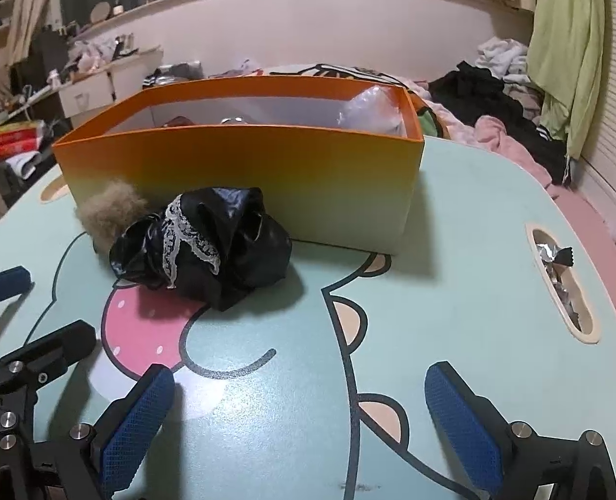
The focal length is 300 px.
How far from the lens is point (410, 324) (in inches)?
5.15

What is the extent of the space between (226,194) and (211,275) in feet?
0.112

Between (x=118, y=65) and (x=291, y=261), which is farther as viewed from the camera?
(x=118, y=65)

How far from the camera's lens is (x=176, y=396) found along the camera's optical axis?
0.339 ft

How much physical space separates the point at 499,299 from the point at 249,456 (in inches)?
5.69

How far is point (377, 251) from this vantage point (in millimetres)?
163

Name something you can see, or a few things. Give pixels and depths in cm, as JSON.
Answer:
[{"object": "fluffy ball", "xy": [111, 214], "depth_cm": 13.4}, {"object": "black cloth", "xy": [206, 251], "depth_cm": 11.6}, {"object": "box", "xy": [246, 163], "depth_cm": 13.8}]

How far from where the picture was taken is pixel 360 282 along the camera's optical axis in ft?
0.490

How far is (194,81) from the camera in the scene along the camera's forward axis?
229mm

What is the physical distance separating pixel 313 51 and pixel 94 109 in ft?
3.400

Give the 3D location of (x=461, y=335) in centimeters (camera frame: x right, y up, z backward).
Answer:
(7.3, -3.8, -12.5)

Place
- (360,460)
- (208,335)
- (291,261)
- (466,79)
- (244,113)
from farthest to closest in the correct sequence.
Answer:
(466,79) > (244,113) > (291,261) > (208,335) > (360,460)

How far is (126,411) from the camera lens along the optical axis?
66 mm

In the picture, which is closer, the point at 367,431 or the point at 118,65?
the point at 367,431

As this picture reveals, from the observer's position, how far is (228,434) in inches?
3.69

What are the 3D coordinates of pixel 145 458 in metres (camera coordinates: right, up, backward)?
(-0.062, -0.078, -0.082)

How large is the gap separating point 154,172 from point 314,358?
13.0 cm

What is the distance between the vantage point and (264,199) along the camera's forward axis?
0.153 meters
